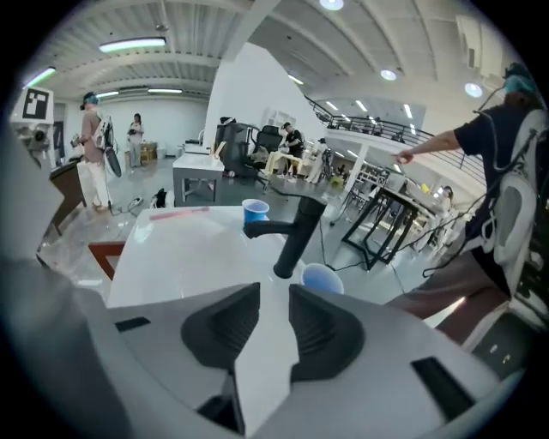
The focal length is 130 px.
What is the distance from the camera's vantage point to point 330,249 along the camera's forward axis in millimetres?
1246

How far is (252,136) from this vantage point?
229.4 centimetres

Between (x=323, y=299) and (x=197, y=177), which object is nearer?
(x=323, y=299)

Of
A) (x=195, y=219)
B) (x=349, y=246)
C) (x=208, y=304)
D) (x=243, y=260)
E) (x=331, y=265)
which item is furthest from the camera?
(x=349, y=246)

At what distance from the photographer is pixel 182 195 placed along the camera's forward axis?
0.923 m

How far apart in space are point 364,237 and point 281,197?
143.9 cm

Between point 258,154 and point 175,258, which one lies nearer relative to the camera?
point 175,258

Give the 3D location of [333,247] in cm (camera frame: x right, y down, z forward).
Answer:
(61.1, 30.1, 129.3)

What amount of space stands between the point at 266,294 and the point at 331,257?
1.099 m

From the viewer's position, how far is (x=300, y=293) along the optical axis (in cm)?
8.8

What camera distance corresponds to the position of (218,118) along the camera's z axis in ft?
6.938

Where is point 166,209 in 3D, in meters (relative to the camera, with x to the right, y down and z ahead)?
(-0.341, -0.030, 0.333)

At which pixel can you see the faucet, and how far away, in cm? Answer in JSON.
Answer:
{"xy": [296, 237], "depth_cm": 21.7}

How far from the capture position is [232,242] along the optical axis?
1.032 feet

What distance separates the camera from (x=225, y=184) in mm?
2132

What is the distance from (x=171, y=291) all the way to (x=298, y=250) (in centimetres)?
23.5

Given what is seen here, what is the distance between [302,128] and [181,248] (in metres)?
4.848

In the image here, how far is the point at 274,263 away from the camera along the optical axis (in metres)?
0.286
